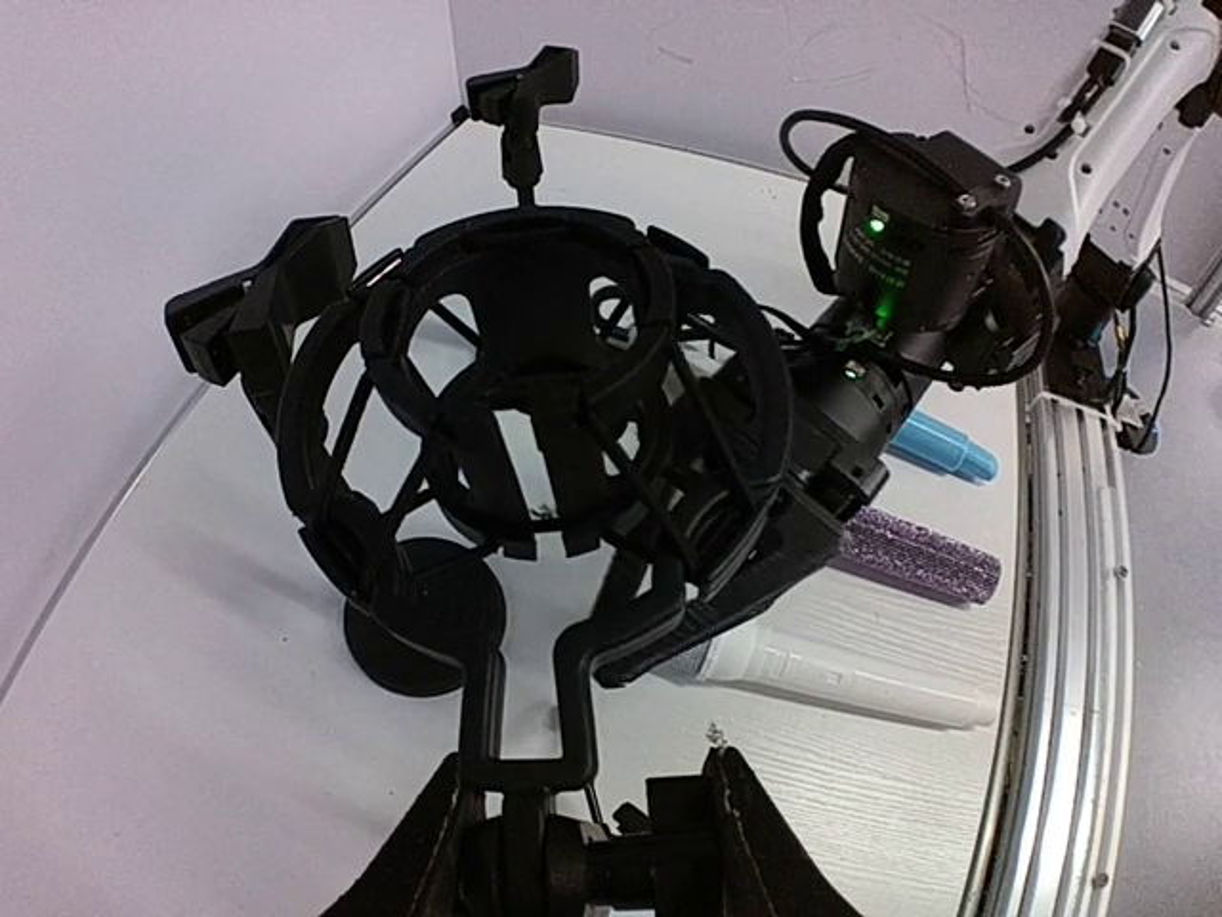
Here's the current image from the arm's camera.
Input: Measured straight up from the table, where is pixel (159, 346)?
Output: 2.0 inches
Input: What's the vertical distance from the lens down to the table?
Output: 16.0 inches
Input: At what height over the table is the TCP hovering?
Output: 11.8 inches
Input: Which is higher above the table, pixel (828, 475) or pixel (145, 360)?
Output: pixel (828, 475)
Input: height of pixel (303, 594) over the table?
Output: 0.0 inches
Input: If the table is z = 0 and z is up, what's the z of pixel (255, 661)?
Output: 0.0 inches
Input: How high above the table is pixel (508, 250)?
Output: 12.7 inches
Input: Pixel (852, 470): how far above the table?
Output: 9.3 inches
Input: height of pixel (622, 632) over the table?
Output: 12.4 inches
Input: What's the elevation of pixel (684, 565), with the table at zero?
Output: 12.4 inches
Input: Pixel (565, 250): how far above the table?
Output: 12.6 inches
